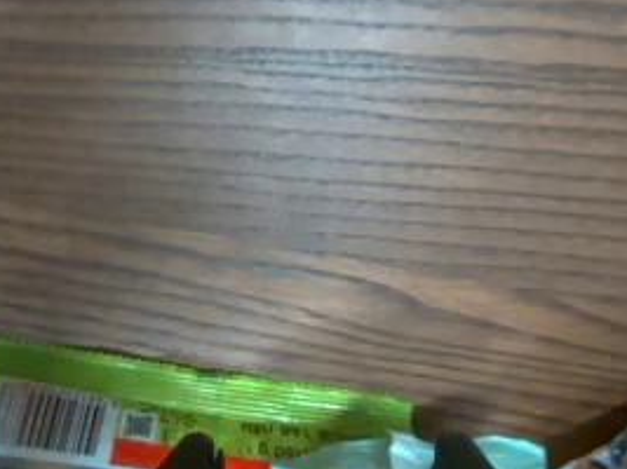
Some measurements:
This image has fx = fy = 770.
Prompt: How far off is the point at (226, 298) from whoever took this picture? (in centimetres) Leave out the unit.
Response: 25.0

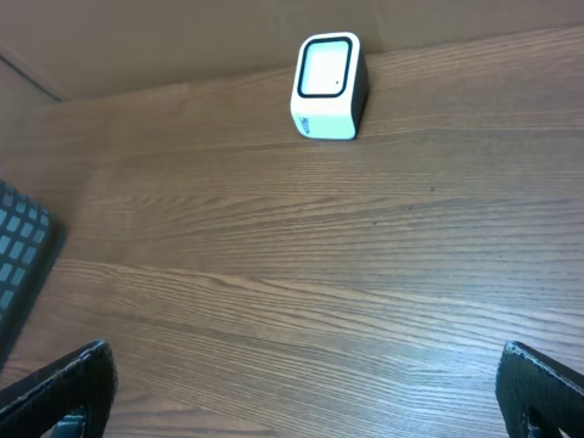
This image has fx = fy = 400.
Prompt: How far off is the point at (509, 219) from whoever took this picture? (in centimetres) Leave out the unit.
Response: 41.8

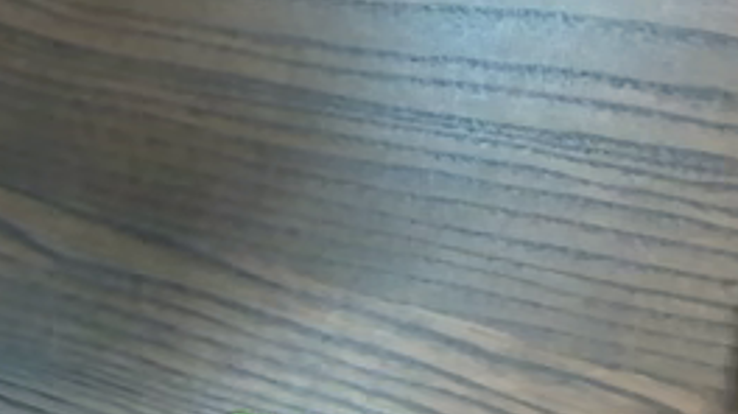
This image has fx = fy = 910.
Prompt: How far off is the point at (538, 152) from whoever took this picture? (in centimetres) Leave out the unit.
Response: 24.5

